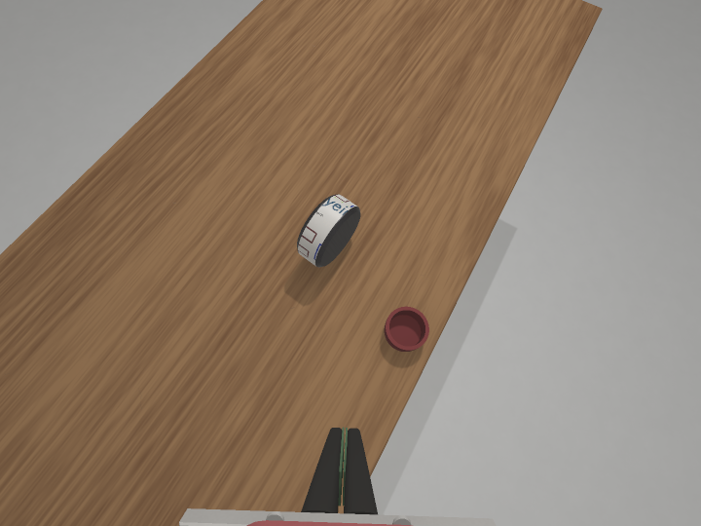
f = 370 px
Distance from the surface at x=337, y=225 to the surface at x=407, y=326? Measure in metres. Roughly 0.149 meters
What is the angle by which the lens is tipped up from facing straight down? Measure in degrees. Roughly 21°
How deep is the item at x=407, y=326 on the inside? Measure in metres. Roughly 0.021 meters
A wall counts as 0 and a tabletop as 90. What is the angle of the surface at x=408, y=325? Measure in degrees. Roughly 90°
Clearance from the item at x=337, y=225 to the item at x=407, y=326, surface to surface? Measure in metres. Roughly 0.096 meters
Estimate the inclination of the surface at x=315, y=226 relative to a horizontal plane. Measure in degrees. Roughly 26°
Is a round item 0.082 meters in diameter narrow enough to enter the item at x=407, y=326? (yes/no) No
